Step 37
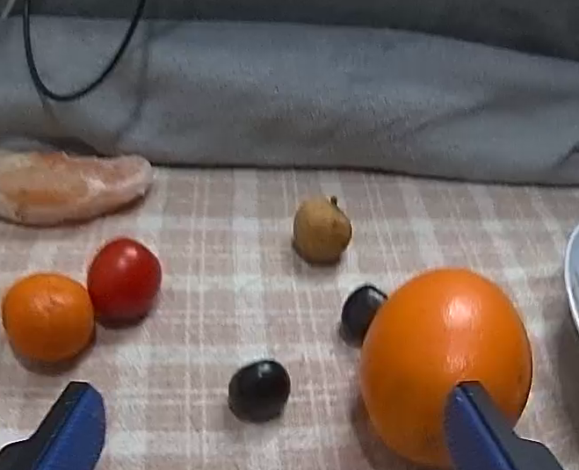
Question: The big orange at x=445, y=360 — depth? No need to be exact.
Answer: 0.16 m

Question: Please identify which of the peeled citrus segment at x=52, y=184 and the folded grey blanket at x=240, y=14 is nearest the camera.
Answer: the peeled citrus segment

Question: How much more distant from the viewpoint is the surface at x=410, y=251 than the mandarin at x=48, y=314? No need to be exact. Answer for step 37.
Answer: 0.10 m

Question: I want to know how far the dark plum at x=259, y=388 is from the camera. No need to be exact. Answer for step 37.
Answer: 0.19 m

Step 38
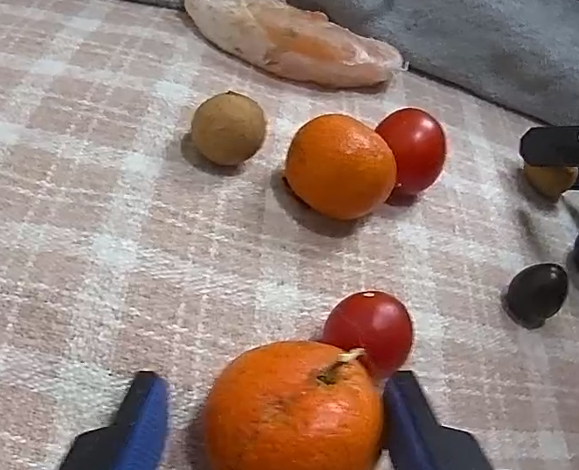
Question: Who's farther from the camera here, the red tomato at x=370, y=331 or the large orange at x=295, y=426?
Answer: the red tomato

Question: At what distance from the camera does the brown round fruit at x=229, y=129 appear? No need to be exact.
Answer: 0.17 m

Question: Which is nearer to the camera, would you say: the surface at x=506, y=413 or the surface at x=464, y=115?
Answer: the surface at x=506, y=413

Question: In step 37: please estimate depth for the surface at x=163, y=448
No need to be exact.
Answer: 0.18 m

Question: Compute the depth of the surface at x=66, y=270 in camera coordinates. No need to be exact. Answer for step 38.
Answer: 0.13 m

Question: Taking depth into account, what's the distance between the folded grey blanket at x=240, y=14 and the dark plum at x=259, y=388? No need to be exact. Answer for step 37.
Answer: 0.22 m

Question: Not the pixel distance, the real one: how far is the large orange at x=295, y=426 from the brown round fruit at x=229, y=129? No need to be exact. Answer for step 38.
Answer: 0.10 m

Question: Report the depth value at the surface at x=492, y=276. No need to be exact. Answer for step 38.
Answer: 0.20 m

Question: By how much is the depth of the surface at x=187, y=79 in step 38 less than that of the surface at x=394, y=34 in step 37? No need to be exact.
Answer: 0.11 m

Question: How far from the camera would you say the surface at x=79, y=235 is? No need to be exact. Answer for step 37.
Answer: 0.25 m

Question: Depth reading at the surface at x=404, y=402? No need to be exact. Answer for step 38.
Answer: 0.11 m

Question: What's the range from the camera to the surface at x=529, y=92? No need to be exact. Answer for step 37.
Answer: 0.33 m

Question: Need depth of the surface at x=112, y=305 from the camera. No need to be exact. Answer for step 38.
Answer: 0.13 m

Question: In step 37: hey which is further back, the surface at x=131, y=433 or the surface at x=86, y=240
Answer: the surface at x=86, y=240

